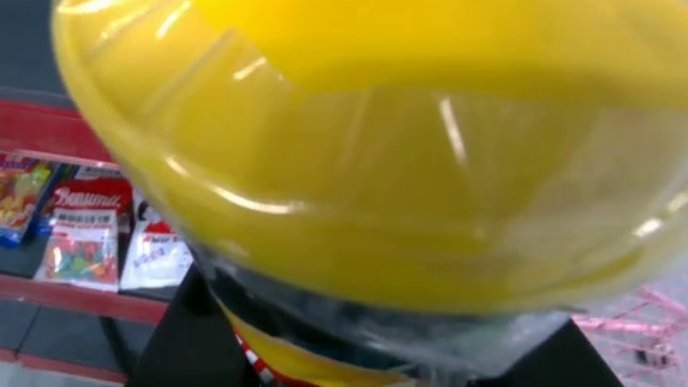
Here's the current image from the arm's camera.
pixel (82,379) depth from viewpoint (millimetres):
1009
pixel (9,372) depth from viewpoint (millimetres):
1019
pixel (20,88) depth from viewpoint (millimetres):
318
pixel (99,336) depth from viewpoint (millimetres):
1012
pixel (54,96) depth from viewpoint (millimetres):
316
pixel (31,6) depth from viewpoint (millimetres):
373
pixel (31,6) → pixel (20,88) length (millimetres):
103
Euclidean distance pixel (9,372) to pixel (99,336) (millimetres):
236
